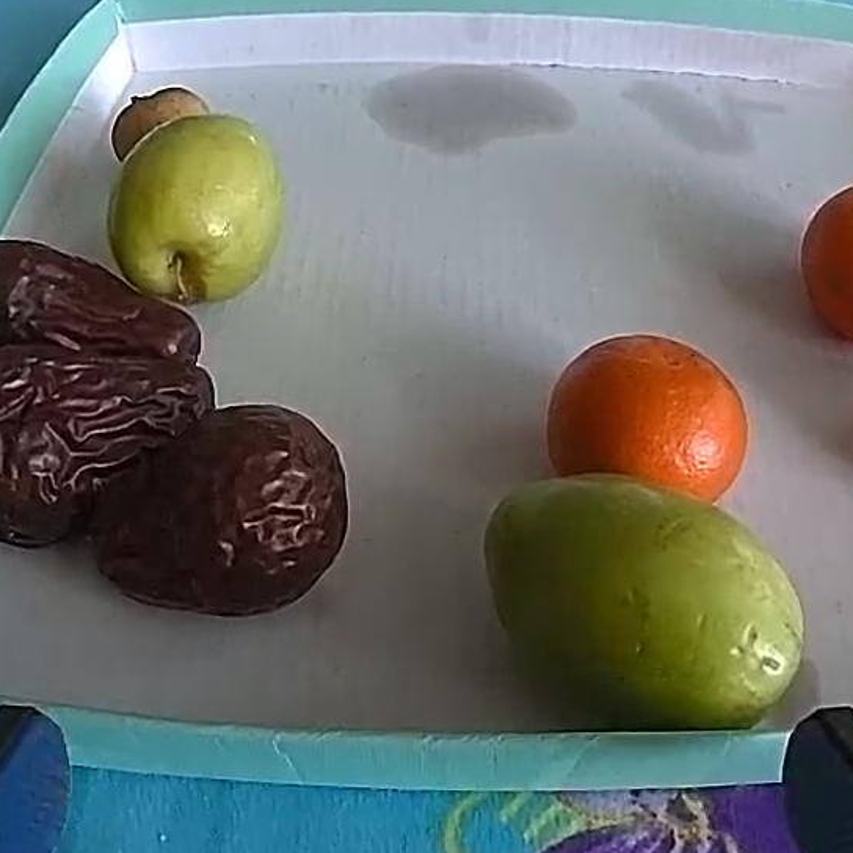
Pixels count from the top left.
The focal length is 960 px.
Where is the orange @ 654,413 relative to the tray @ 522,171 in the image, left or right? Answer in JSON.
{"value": "right"}
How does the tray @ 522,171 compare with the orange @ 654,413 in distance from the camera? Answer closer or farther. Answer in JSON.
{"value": "farther"}
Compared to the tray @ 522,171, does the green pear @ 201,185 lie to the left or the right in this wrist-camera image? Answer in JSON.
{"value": "left"}
